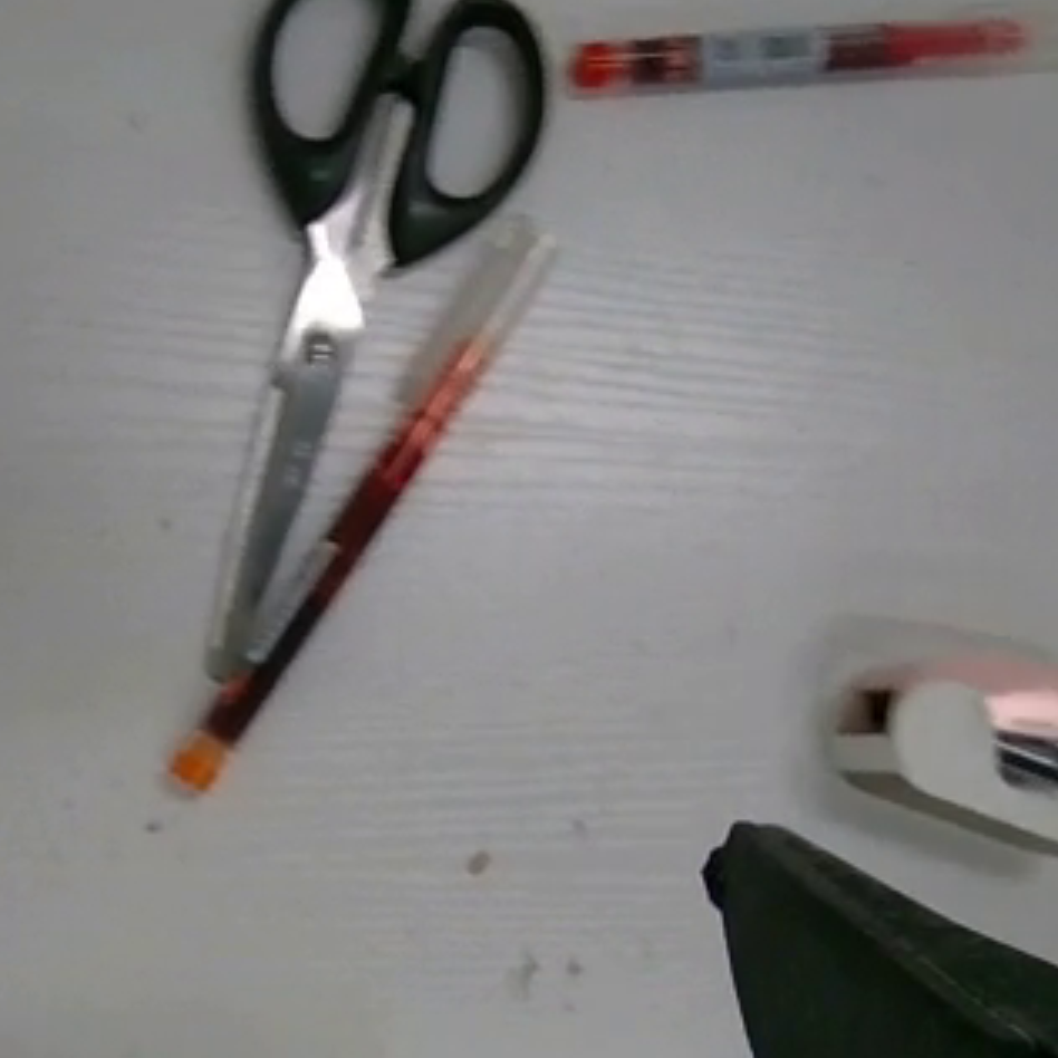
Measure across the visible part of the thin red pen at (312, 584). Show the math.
Physical size: about 14.4 cm
Endpoints: (184, 787), (538, 230)
Apparent size = sqrt((538 - 184)^2 + (787 - 230)^2) = 660 px
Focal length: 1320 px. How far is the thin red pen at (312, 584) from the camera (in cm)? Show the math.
Depth = focal length * physical size / apparent size = 1320 * 14.4 / 660 = 28.8 cm
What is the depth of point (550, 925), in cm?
28.9
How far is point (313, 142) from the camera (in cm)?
27.3
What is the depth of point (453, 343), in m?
0.28
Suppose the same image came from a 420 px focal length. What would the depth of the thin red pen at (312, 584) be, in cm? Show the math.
Depth = focal length * physical size / apparent size = 420 * 14.4 / 660 = 9.2 cm
